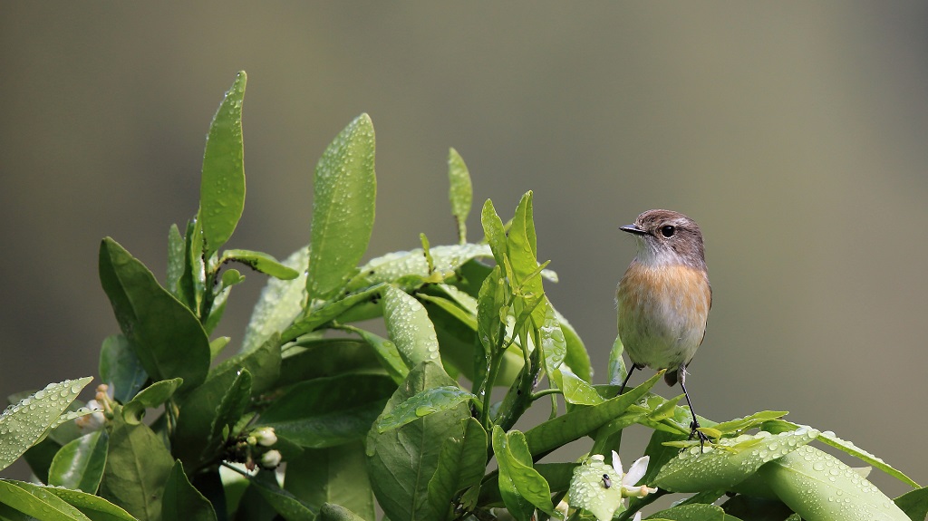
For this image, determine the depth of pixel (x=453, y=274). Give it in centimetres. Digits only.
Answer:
64.7
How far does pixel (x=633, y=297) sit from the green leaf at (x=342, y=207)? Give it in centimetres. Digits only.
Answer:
21.6
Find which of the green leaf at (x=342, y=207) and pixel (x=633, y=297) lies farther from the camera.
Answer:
pixel (x=633, y=297)
